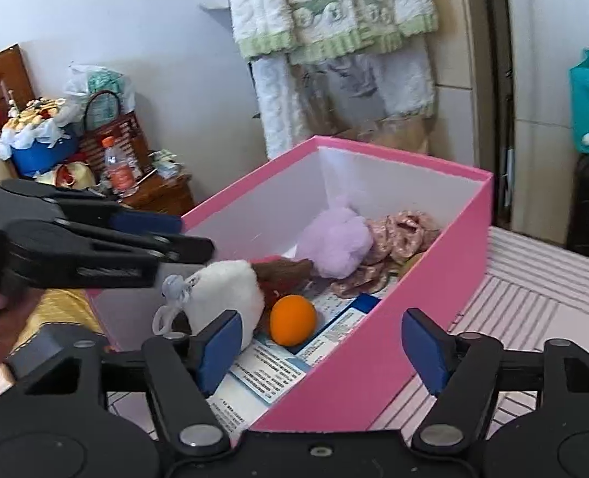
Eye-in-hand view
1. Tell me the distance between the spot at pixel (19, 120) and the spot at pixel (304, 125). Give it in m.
0.773m or so.
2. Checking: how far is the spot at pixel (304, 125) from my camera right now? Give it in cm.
98.7cm, roughly.
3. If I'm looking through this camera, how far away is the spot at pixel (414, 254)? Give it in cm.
Approximately 32.4cm.
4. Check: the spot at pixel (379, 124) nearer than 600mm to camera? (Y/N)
N
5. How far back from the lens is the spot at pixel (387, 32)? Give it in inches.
Its depth is about 36.3in.
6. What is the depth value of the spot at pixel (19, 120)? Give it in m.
The depth is 0.876m.
